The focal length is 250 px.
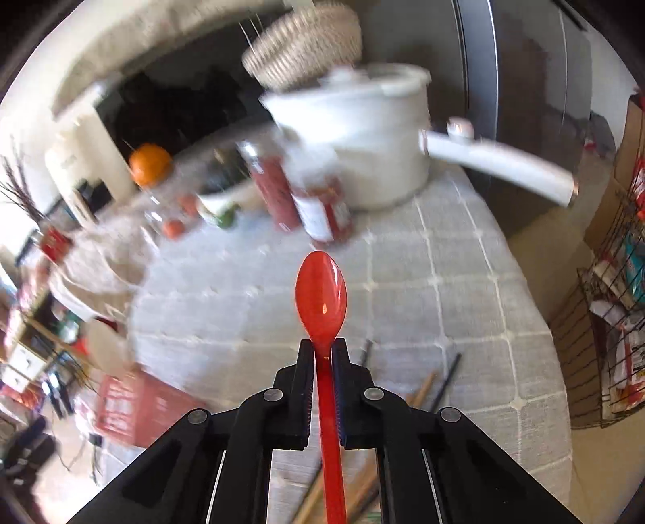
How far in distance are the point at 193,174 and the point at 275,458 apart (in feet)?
1.66

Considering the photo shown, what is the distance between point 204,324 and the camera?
0.961 feet

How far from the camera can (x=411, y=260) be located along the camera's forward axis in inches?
10.83

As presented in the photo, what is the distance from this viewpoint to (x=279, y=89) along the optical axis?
273 mm

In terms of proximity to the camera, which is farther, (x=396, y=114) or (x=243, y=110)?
(x=243, y=110)

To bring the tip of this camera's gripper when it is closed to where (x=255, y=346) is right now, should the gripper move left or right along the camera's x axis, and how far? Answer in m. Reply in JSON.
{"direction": "left", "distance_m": 0.077}

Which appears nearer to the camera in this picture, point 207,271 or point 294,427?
point 294,427

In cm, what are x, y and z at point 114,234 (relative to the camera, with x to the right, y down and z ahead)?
(-52.3, -12.3, 44.5)

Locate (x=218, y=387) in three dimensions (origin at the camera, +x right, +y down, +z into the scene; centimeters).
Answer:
(-11.7, 11.5, 23.9)

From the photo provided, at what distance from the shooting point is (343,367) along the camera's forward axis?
3.75 inches

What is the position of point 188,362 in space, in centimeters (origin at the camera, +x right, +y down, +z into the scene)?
(-17.0, 9.8, 26.5)

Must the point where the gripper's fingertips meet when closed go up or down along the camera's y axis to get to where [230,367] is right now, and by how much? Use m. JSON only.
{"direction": "down", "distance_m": 0.056}

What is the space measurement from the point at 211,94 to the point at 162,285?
0.39 m

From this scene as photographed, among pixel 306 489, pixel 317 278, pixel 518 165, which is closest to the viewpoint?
pixel 317 278

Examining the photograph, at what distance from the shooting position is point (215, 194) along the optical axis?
35.0 centimetres

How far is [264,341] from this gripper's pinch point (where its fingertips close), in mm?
151

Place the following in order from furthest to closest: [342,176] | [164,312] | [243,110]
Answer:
[243,110] → [164,312] → [342,176]

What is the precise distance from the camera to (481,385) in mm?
178

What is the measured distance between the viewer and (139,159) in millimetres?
303

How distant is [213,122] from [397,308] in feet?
1.66

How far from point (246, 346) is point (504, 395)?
10.63 inches

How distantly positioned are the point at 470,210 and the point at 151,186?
20.92 inches

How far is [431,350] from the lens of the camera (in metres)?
0.21

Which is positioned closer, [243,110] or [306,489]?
[306,489]

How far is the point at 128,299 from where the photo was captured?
54.5 cm

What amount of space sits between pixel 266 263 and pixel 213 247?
0.398ft

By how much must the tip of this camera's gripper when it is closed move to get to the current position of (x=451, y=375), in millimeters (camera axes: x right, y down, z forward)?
(114, 46, 64)
